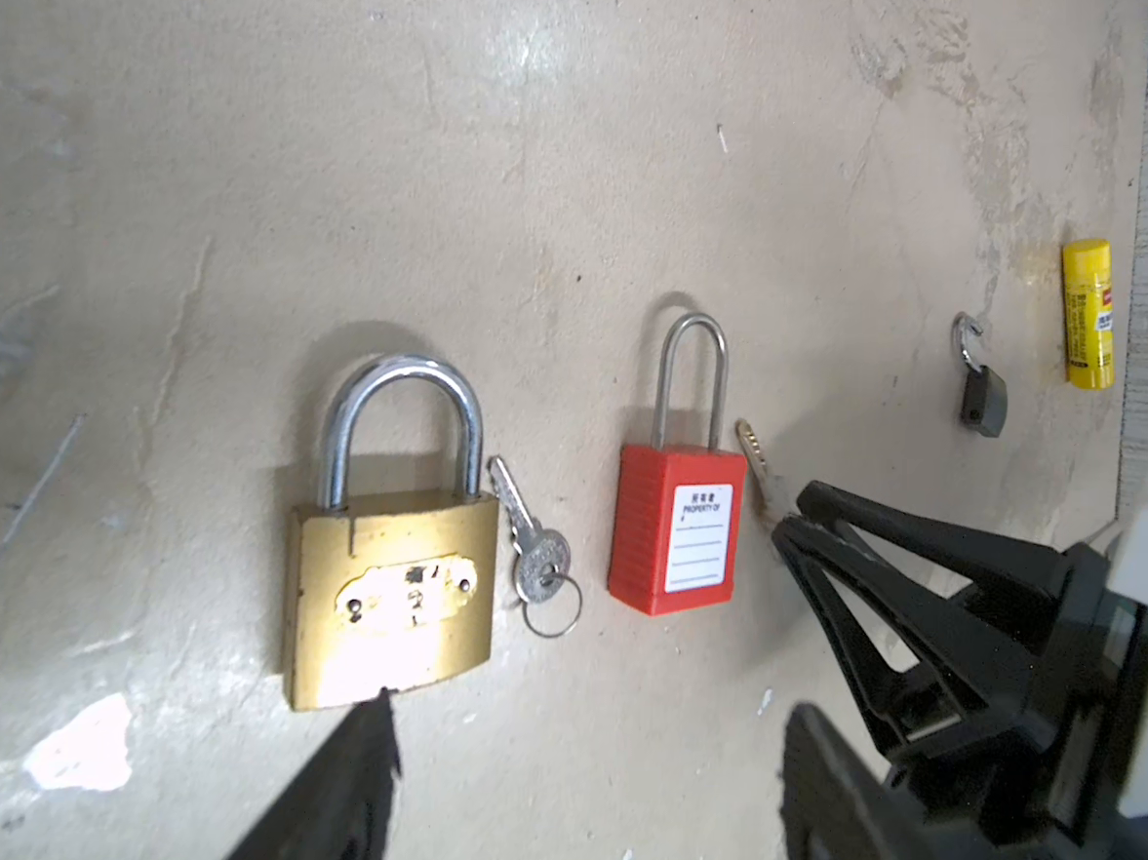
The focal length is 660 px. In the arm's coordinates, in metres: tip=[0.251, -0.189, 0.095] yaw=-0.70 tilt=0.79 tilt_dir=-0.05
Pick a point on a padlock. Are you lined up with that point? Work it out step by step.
Padlock: at (388, 557)
Going straight down, the gripper lands at: (395, 609)
Error right in the picture ≈ -0.002 m
Error up in the picture ≈ 0.012 m
Picture right, in the arm's axes = (cos(yaw), sin(yaw)) = (cos(-0.70), sin(-0.70)) = (0.765, -0.644)
Picture up, in the arm's axes = (-sin(yaw), cos(yaw)) = (0.644, 0.765)
Move = error right · picture right + error up · picture up = -0.002 · (0.765, -0.644) + 0.012 · (0.644, 0.765) = (0.006, 0.010) m
New position = tip + move = (0.251, -0.189) + (0.006, 0.010) = (0.257, -0.179) m
Length of the move = √(0.006² + 0.010²) = 0.012 m
Lined up (within 0.02 m)? 0.012 < 0.02, so yes
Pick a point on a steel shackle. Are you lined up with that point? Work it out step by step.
Steel shackle: at (388, 371)
Going straight down, the gripper lands at: (395, 609)
Error right in the picture ≈ 0.000 m
Error up in the picture ≈ 0.050 m
Picture right, in the arm's axes = (cos(yaw), sin(yaw)) = (cos(-0.70), sin(-0.70)) = (0.765, -0.644)
Picture up, in the arm's axes = (-sin(yaw), cos(yaw)) = (0.644, 0.765)
Move = error right · picture right + error up · picture up = 0.000 · (0.765, -0.644) + 0.050 · (0.644, 0.765) = (0.032, 0.038) m
New position = tip + move = (0.251, -0.189) + (0.032, 0.038) = (0.283, -0.151) m
Length of the move = √(0.032² + 0.038²) = 0.050 m
Lined up (within 0.02 m)? 0.050 ≥ 0.02, so no
